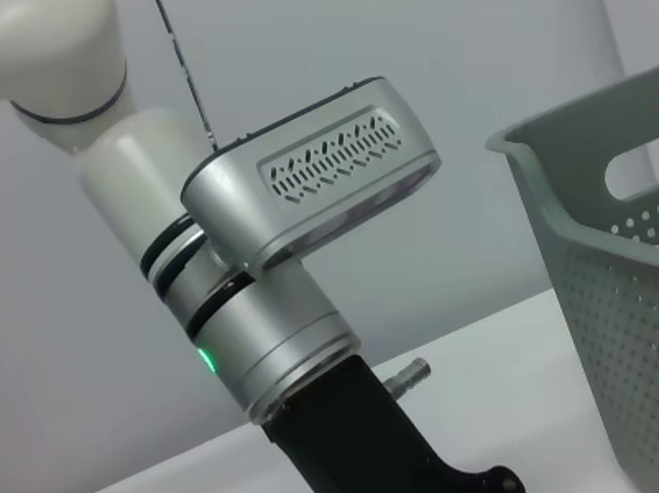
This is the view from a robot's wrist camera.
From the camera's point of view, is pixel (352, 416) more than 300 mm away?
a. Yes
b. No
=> a. Yes
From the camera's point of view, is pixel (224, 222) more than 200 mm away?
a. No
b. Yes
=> b. Yes
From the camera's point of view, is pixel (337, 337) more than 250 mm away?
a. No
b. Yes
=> b. Yes
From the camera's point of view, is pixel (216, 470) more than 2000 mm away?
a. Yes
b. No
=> b. No
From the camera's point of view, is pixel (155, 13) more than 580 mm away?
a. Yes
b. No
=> a. Yes
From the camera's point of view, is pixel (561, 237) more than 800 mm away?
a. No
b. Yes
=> a. No
